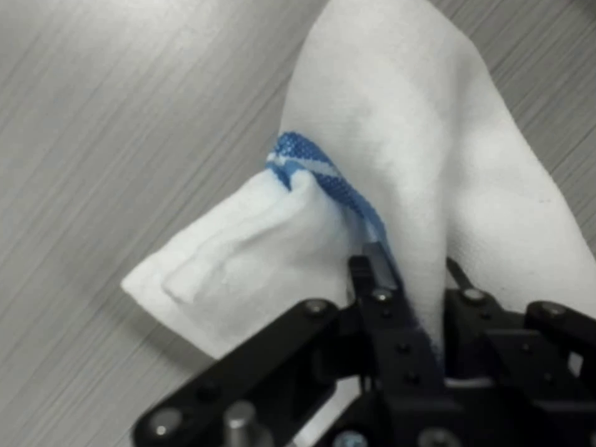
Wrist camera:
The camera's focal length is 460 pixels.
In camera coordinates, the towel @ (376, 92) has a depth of 13.9 cm.
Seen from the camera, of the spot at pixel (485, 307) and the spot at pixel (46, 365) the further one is the spot at pixel (46, 365).
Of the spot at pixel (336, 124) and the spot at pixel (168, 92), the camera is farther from the spot at pixel (168, 92).
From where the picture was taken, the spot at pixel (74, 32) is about 17.5 cm away.
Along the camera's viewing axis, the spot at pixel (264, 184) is 17.2 cm out.
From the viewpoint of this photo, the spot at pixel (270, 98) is 17.4 cm away.
